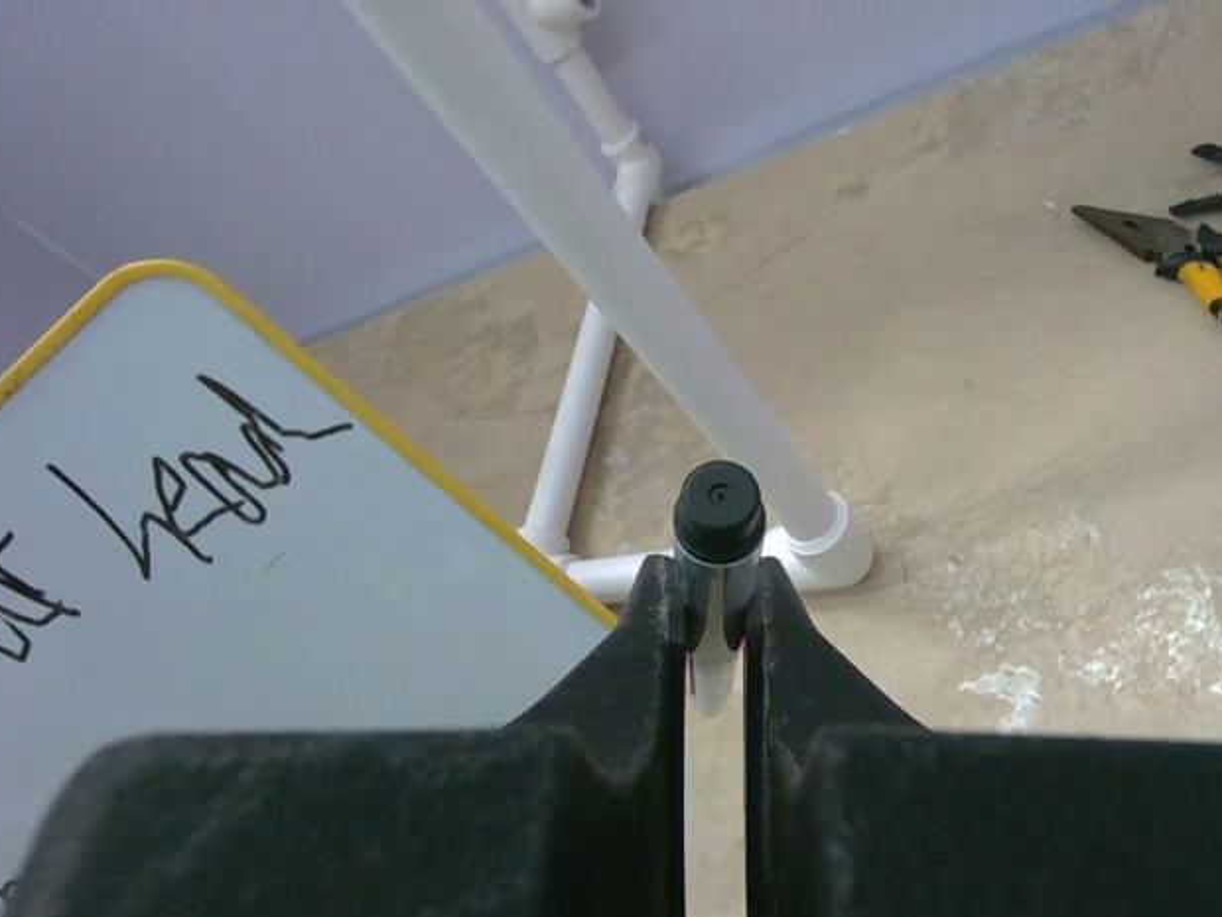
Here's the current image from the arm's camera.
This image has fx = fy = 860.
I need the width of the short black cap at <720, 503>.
11 millimetres
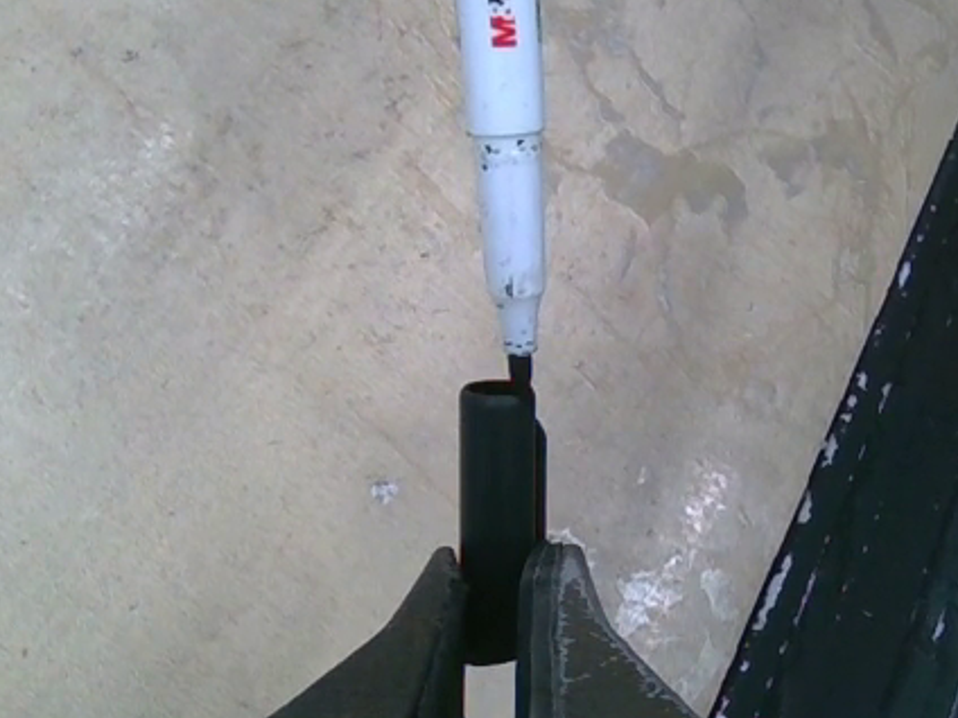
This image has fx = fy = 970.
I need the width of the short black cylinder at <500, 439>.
12 millimetres
